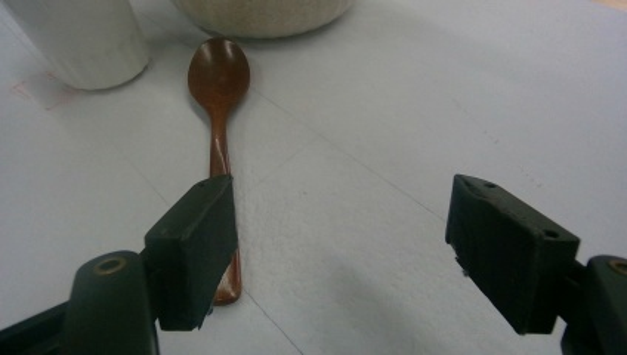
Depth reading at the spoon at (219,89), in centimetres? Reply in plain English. It's 20.7 centimeters away.
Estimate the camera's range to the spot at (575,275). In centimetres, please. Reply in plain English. Roughly 6.6 centimeters from the viewpoint.
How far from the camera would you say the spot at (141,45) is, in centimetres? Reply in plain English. Approximately 22.5 centimeters.
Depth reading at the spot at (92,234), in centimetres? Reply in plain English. It's about 16.0 centimeters away.
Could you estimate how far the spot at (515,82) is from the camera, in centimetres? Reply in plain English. Depth: 23.2 centimeters.
